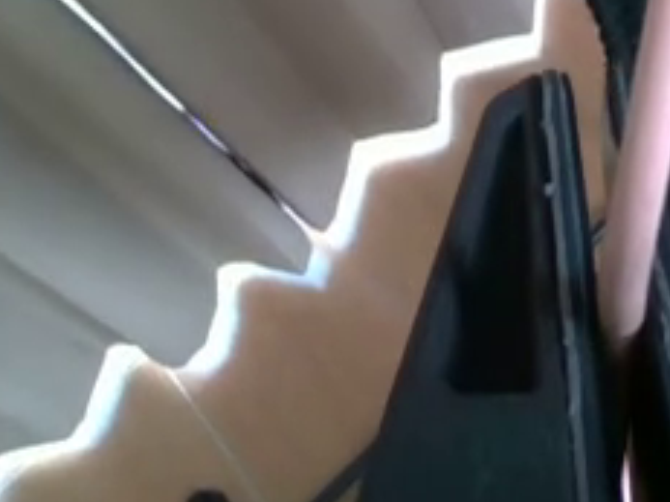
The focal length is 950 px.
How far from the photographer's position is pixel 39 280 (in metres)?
1.117

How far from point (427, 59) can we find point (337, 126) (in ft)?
0.513

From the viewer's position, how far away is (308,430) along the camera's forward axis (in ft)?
4.173

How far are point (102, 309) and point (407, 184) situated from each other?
438 mm

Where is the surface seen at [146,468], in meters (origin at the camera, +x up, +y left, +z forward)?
(-0.282, 0.236, 1.342)

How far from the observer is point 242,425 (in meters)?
1.312

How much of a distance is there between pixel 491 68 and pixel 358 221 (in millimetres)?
295

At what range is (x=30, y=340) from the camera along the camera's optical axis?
118.0cm

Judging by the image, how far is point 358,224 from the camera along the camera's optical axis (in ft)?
4.497

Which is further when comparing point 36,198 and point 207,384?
point 207,384

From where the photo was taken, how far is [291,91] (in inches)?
46.58

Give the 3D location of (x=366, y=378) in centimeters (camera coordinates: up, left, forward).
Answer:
(-16.5, -4.8, 126.7)

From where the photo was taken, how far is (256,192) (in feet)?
4.038

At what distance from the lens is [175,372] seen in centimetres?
137.1

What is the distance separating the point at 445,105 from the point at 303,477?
54.4cm

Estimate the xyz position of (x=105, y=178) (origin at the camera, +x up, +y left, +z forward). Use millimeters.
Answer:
(81, 241, 1086)

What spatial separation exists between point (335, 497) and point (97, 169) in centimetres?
48.7

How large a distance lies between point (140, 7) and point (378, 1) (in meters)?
0.324

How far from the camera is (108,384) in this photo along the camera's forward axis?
1.340 m
